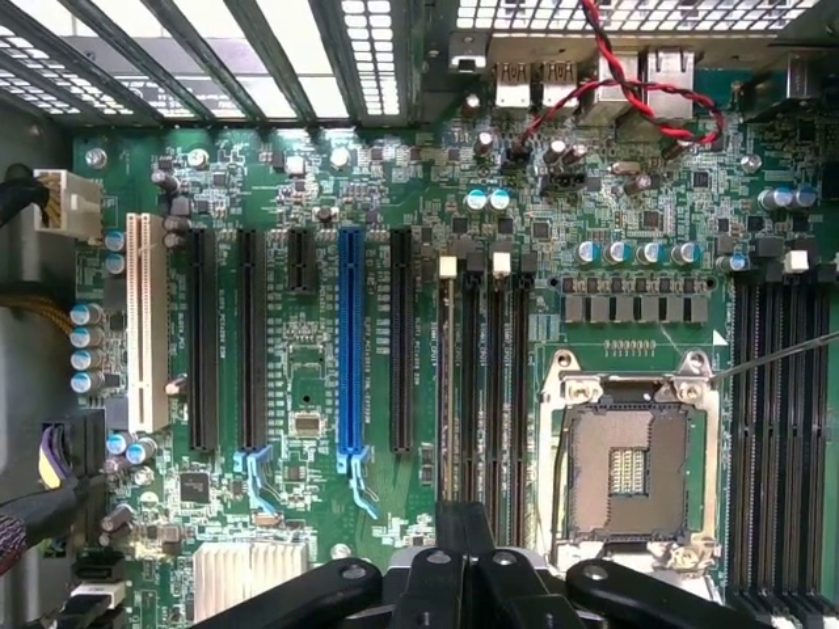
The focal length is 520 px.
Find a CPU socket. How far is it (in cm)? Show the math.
Location: (631, 459)
Edge pixels: (538, 458), (718, 461)
Span in the image = √((718 - 538)² + (461 - 458)²) = 180 px
Physical span ≈ 7.8 cm
Distance from the camera = focal length · physical span / span in the image = 520 · 7.8 / 180 = 22.5 cm
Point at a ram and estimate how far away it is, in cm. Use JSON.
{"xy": [448, 392], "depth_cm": 19.3}
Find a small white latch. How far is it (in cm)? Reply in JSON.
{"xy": [448, 266], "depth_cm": 19.6}
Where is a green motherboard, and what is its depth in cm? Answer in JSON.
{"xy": [315, 182], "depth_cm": 21.4}
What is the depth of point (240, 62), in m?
0.160
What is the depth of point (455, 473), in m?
0.217
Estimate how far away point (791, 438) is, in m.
0.217
